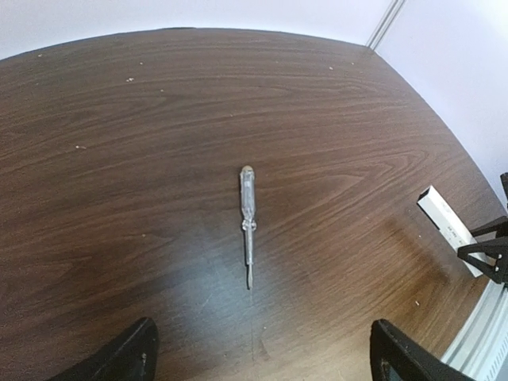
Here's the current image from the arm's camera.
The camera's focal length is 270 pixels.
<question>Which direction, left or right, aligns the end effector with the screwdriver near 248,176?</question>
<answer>For the screwdriver near 248,176, it's left.</answer>
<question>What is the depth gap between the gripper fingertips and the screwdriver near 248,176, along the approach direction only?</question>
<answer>That'd be 20.9 cm.</answer>
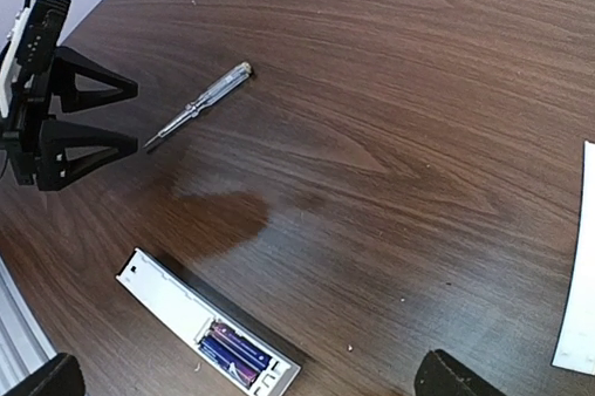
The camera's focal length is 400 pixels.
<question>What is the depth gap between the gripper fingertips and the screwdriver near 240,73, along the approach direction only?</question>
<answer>That'd be 31.2 cm.</answer>
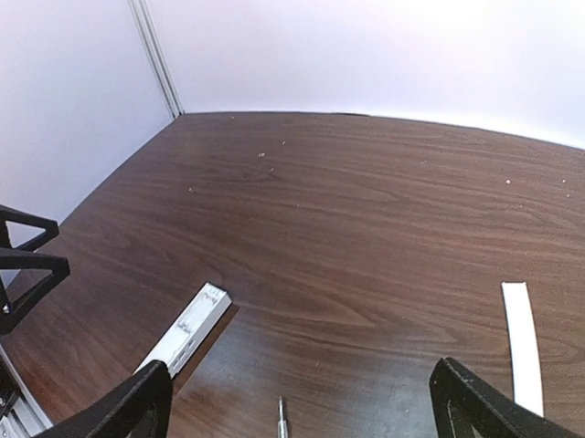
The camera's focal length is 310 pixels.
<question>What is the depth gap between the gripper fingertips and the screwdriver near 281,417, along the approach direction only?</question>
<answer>That'd be 7.9 cm.</answer>
